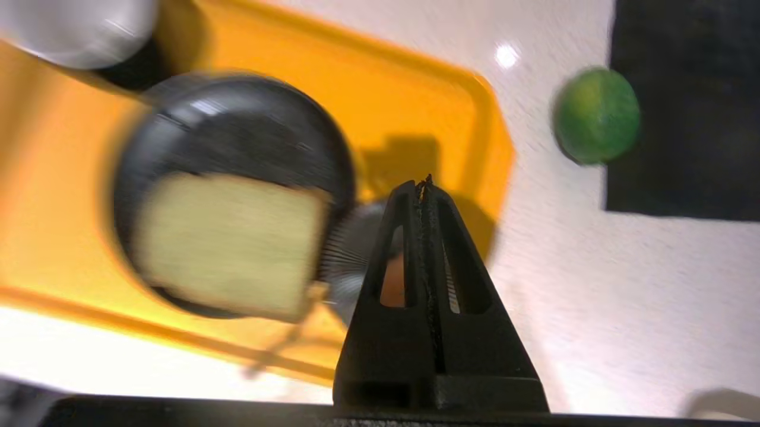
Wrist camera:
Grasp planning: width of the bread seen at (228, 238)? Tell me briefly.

My estimate is 138 mm.

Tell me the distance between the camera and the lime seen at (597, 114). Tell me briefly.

The camera is 317 mm from the lime seen at (597, 114).

